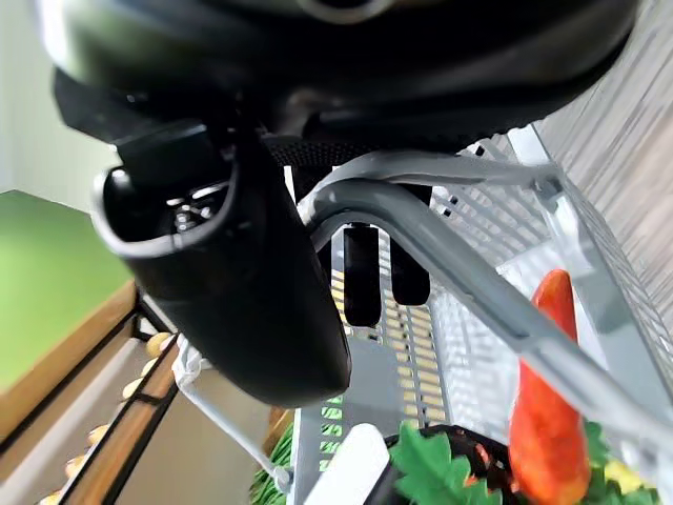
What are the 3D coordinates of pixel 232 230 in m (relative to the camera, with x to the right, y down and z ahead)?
(-0.016, -0.005, 0.051)

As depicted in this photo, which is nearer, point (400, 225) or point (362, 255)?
point (400, 225)

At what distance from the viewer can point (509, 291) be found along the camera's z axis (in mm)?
78

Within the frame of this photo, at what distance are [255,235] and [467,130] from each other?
0.043 meters

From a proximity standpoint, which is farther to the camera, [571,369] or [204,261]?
[571,369]

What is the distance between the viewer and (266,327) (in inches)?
2.54

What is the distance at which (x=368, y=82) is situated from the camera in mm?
47

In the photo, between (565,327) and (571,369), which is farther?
(565,327)

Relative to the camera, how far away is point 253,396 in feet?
0.266

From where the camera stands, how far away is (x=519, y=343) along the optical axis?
80mm

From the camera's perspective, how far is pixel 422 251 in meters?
0.079

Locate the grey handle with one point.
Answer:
(442, 247)

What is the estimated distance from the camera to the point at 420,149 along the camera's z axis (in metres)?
0.073

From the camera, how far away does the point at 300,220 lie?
67mm

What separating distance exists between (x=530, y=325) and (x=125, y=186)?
9.2 centimetres

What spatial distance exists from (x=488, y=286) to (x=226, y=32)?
2.84 inches

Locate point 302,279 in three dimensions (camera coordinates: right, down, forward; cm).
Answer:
(-0.6, 0.3, 6.4)
